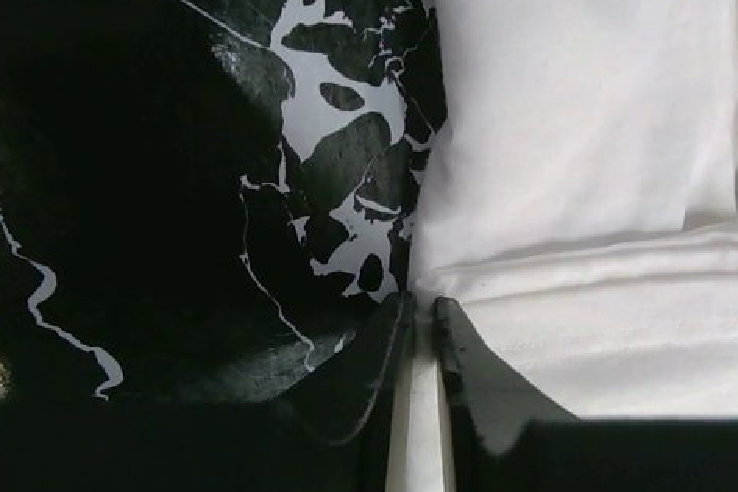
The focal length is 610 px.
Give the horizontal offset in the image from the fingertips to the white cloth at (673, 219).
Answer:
right by 7 centimetres
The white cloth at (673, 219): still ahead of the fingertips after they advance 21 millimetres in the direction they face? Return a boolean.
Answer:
true
